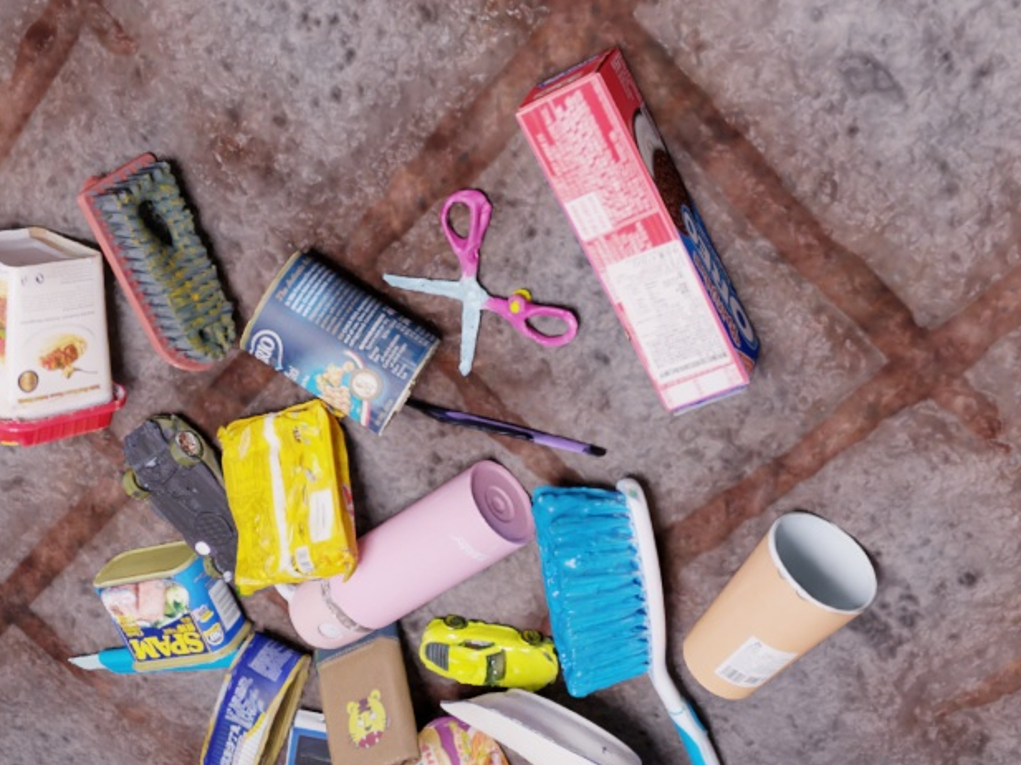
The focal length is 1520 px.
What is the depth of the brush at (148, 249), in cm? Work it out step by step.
Opposite edges: (118, 168), (210, 367)
True size across the view ≈ 14.8 cm
Size in pixels = sqrt((210 - 118)^2 + (367 - 168)^2) = 219 px
Depth = focal length * true size / size in pixels = 1520 * 14.8 / 219 = 102.7 cm
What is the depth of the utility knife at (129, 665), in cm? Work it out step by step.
Opposite edges: (68, 660), (234, 660)
True size across the view ≈ 13.7 cm
Size in pixels = 234 - 68 = 166 px
Depth = focal length * true size / size in pixels = 1520 * 13.7 / 166 = 125.4 cm
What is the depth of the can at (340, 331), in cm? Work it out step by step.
Opposite edges: (263, 293), (412, 388)
True size across the view ≈ 11.5 cm
Size in pixels = sqrt((412 - 263)^2 + (388 - 293)^2) = 177 px
Depth = focal length * true size / size in pixels = 1520 * 11.5 / 177 = 98.8 cm
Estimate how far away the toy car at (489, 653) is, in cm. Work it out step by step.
Opposite edges: (419, 641), (559, 670)
True size across the view ≈ 10.6 cm
Size in pixels = sqrt((559 - 419)^2 + (670 - 641)^2) = 143 px
Depth = focal length * true size / size in pixels = 1520 * 10.6 / 143 = 112.7 cm
